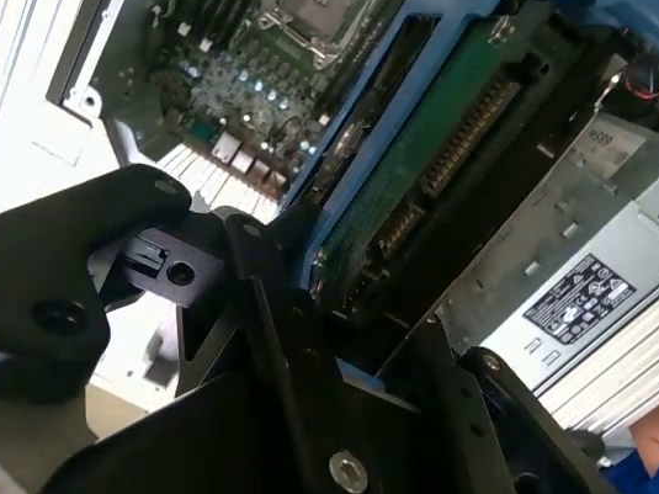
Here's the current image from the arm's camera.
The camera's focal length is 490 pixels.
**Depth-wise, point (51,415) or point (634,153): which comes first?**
Point (51,415).

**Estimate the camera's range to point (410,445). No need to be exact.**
About 9 centimetres.

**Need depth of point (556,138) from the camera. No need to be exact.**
About 10 centimetres.

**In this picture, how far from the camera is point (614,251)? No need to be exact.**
About 34 centimetres.

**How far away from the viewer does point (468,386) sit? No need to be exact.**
About 10 centimetres.

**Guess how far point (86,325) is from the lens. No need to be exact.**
About 7 centimetres.

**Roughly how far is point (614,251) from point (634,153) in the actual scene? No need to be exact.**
About 7 centimetres.

